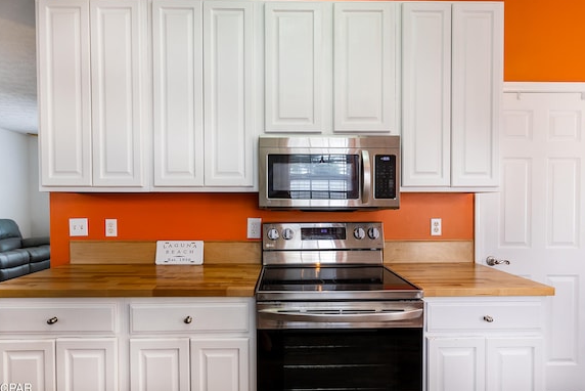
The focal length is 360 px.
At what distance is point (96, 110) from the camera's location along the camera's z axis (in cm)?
194

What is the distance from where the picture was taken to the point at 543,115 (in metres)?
2.36

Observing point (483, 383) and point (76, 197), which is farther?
point (76, 197)

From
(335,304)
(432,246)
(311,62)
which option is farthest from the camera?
(432,246)

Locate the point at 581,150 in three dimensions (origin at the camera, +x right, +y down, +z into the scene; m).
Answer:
(1.91, -0.30, 2.38)

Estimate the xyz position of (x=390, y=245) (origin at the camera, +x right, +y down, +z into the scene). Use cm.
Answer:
(63, 32, 231)

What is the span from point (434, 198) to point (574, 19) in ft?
4.90

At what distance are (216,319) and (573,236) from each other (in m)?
2.37

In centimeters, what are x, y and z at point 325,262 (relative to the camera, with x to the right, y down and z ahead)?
(20, 41, 218)

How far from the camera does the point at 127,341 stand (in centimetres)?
167

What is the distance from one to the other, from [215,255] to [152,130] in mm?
857

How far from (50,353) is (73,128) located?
1143 mm

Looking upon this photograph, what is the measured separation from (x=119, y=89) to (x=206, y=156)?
601 mm

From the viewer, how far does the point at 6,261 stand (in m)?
5.22

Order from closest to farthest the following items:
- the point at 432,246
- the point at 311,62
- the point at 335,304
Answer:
1. the point at 335,304
2. the point at 311,62
3. the point at 432,246

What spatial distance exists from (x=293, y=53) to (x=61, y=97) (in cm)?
130

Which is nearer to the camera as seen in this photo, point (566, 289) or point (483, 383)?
point (483, 383)

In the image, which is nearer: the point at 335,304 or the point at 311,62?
the point at 335,304

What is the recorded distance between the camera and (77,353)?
1658mm

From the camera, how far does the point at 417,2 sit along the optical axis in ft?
6.49

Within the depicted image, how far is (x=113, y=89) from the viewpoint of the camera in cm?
194

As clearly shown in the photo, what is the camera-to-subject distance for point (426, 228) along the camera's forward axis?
2344 mm

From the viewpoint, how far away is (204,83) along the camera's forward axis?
1.95 meters
